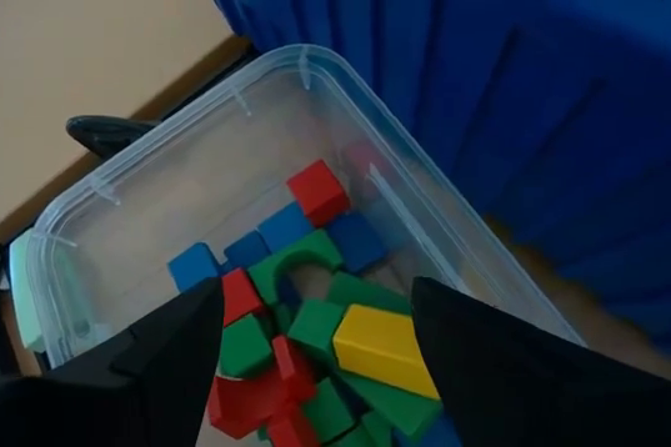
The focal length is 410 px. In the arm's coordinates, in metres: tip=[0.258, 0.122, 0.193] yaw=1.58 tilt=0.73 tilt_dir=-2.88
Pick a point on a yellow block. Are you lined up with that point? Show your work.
Yellow block: pixel (385, 351)
Where the gripper would land if lowered straight down: (356, 336)
Offset right in the picture ~ 0.015 m
Offset up in the picture ~ -0.008 m
Picture right, in the arm's axes = (cos(yaw), sin(yaw)) = (cos(1.58), sin(1.58)) = (-0.009, 1.000)
Picture up, in the arm's axes = (-sin(yaw), cos(yaw)) = (-1.000, -0.009)
Move = offset right * picture right + offset up * picture up = 0.015 * (-0.009, 1.000) + (-0.008) * (-1.000, -0.009) = (0.008, 0.015) m
New position = tip + move = (0.258, 0.122) + (0.008, 0.015) = (0.266, 0.137) m
Length of the move = sqrt(0.008**2 + 0.015**2) = 0.017 m
Lined up (within 0.02 m)? 0.017 < 0.02, so yes
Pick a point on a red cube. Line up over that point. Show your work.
Red cube: pixel (319, 191)
Where the gripper would land if lowered straight down: (356, 336)
Offset right in the picture ~ -0.020 m
Offset up in the picture ~ 0.096 m
Picture right, in the arm's axes = (cos(yaw), sin(yaw)) = (cos(1.58), sin(1.58)) = (-0.009, 1.000)
Picture up, in the arm's axes = (-sin(yaw), cos(yaw)) = (-1.000, -0.009)
Move = offset right * picture right + offset up * picture up = -0.020 * (-0.009, 1.000) + 0.096 * (-1.000, -0.009) = (-0.096, -0.021) m
New position = tip + move = (0.258, 0.122) + (-0.096, -0.021) = (0.162, 0.101) m
Length of the move = sqrt((-0.096)**2 + (-0.021)**2) = 0.098 m
Lined up to begin with (within 0.02 m)? 0.098 >= 0.02, so no
